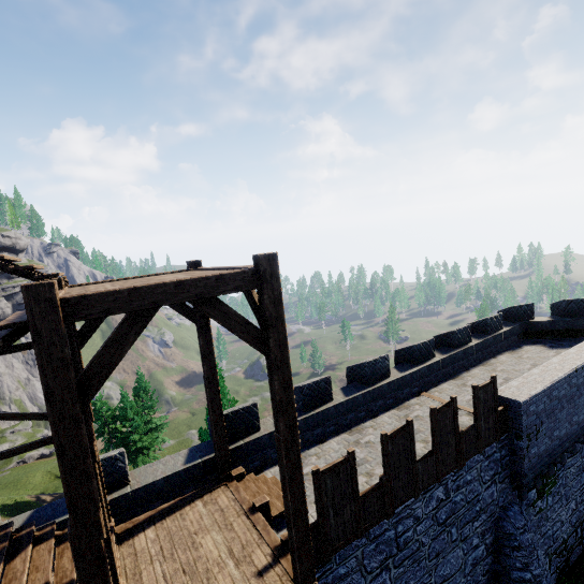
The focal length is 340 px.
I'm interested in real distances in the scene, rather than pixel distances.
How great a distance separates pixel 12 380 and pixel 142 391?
4414cm

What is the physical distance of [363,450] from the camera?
37.0ft

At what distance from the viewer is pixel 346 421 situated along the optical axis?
12675 millimetres

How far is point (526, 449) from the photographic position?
11599 mm

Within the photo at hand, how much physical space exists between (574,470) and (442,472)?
9.32 m

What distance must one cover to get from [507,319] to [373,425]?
12.4 meters

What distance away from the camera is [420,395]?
14.6 metres

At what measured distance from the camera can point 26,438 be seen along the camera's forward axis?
60498mm

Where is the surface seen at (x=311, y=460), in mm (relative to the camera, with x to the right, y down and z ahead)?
(606, 5362, 11038)

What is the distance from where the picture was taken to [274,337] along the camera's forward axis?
5408mm

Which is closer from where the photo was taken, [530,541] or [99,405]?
[530,541]

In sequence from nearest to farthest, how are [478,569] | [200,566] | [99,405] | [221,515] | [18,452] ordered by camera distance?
[18,452]
[200,566]
[221,515]
[478,569]
[99,405]

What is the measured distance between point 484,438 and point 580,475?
8182 mm

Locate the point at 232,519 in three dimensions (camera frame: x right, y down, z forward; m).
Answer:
(-1.41, 5.31, 8.05)

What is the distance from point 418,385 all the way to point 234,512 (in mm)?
9423

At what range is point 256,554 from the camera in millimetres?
7060

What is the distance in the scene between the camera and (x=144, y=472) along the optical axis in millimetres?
9492

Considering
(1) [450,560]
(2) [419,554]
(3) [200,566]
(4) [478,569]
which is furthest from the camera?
(4) [478,569]

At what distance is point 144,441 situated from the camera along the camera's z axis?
39.5 m

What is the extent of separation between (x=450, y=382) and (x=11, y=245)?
3572 inches

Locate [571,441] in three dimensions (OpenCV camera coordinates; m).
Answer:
(10.64, 5.73, 13.58)

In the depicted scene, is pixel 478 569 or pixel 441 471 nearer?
pixel 441 471

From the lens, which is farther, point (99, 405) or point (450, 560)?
point (99, 405)
